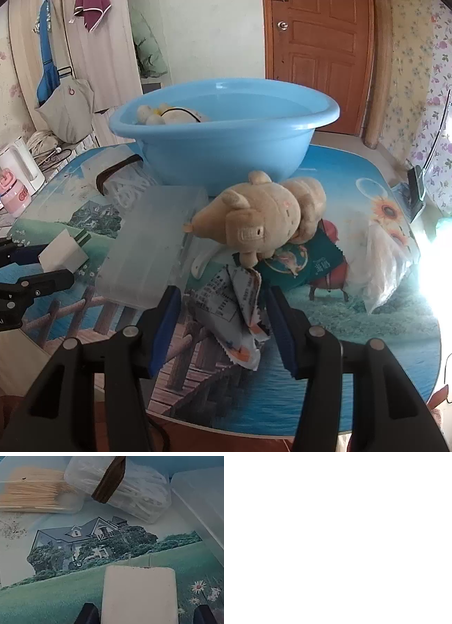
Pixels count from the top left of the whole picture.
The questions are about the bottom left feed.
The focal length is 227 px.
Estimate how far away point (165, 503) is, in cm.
16.2
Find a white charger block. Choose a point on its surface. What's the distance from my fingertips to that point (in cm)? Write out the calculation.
Where the fingertips would meet: pixel (144, 609), depth ≈ 13.1 cm
White charger block: pixel (140, 610), depth ≈ 10.6 cm
Ahead = object depth − fingertip depth = 10.6 − 13.1 = -2.5 cm
Right of the fingertips ≈ -0.2 cm
Down from the fingertips ≈ -0.6 cm
Straight-line distance = √(ahead² + right² + down²) = √((-2.5)² + (-0.2)² + (-0.6)²) = 2.6 cm
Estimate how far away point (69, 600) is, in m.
0.13
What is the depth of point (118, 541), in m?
0.16
